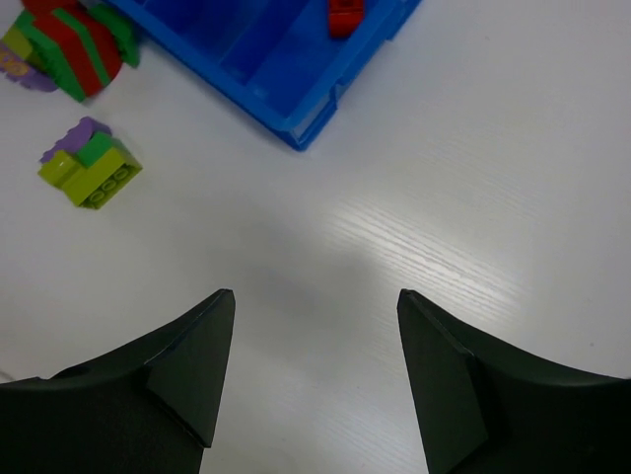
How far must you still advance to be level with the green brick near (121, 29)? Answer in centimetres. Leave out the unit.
29.4
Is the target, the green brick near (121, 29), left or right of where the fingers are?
left
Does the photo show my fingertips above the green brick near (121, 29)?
no
